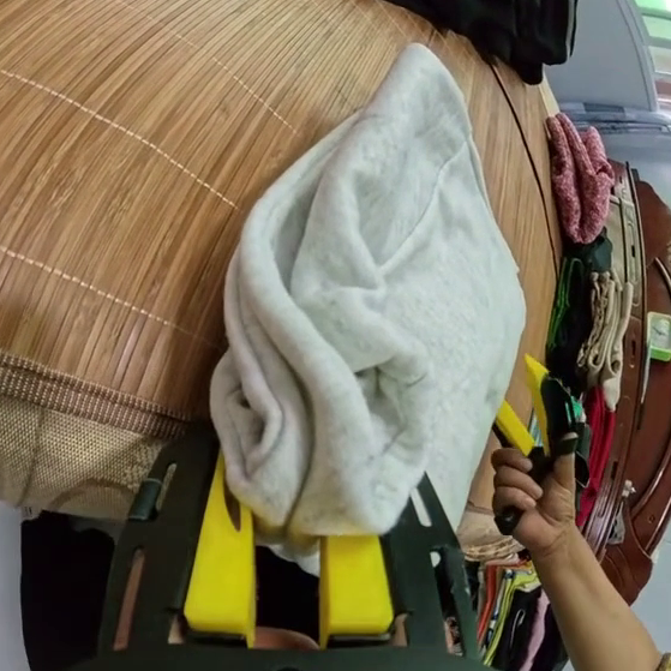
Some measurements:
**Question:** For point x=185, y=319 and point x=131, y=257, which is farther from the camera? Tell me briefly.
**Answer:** The farther one is point x=185, y=319.

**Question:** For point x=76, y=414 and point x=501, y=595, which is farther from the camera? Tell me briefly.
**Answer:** The farther one is point x=501, y=595.

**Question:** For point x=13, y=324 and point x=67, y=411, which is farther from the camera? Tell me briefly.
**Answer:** The farther one is point x=67, y=411.

